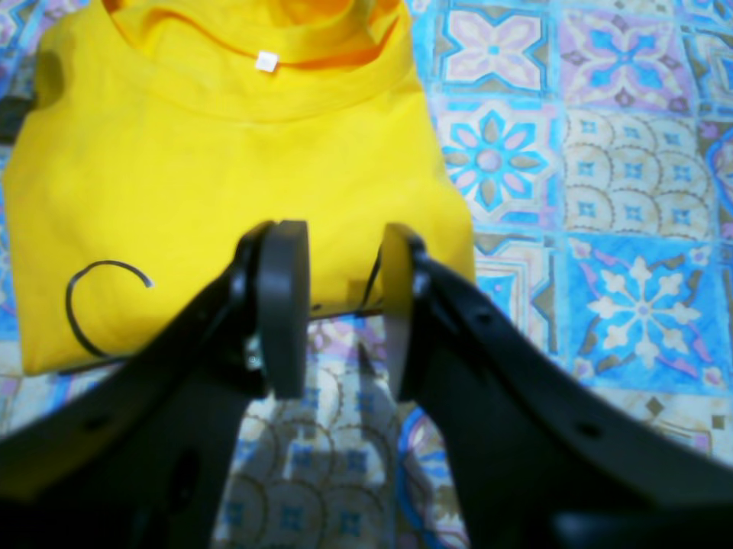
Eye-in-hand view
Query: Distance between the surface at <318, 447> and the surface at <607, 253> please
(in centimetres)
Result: 19.6
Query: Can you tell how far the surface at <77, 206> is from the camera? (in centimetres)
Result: 20.8
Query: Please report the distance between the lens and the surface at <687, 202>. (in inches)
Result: 10.5
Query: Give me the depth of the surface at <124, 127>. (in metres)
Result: 0.226
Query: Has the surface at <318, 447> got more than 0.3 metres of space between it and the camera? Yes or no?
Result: No.
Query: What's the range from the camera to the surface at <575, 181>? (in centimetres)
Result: 26.5
